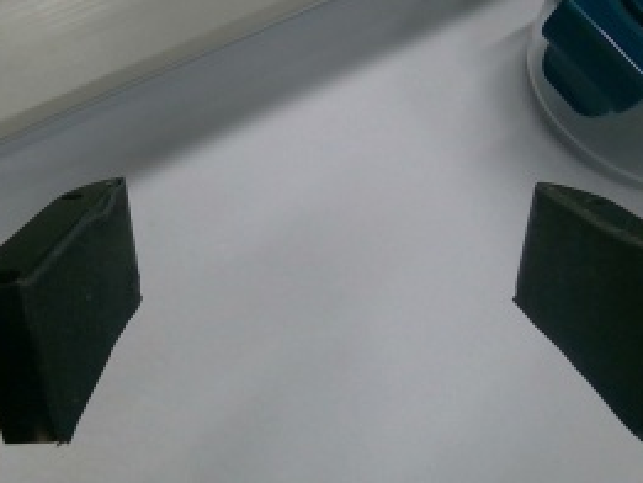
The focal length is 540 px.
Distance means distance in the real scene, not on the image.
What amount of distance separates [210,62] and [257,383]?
15.5 centimetres

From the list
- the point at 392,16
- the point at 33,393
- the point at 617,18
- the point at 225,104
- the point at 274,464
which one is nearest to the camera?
the point at 33,393

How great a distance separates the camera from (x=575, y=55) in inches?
8.78

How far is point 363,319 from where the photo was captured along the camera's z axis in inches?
8.28

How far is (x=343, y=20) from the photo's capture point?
0.931ft

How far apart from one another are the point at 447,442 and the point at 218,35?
20.0cm

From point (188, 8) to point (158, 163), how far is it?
0.081m

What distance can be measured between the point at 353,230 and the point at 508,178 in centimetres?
8.2

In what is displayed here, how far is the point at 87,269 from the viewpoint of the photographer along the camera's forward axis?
0.084 metres

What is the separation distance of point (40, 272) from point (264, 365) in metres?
0.132

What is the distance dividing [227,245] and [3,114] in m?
0.105

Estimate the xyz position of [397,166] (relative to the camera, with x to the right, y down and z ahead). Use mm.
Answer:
(34, -34, 246)

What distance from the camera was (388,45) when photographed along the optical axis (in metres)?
0.281

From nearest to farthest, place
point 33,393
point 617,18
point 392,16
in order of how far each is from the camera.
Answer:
point 33,393 < point 617,18 < point 392,16

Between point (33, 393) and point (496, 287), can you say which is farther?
point (496, 287)

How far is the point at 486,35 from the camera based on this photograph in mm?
296

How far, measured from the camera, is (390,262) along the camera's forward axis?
223 mm

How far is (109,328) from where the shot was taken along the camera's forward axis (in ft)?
0.300

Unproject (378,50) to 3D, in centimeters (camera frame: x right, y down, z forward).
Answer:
(2.9, -10.0, 27.8)

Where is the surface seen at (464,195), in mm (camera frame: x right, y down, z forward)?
(64, -21, 245)

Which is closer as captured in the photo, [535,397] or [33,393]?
[33,393]

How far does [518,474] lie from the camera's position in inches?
7.61
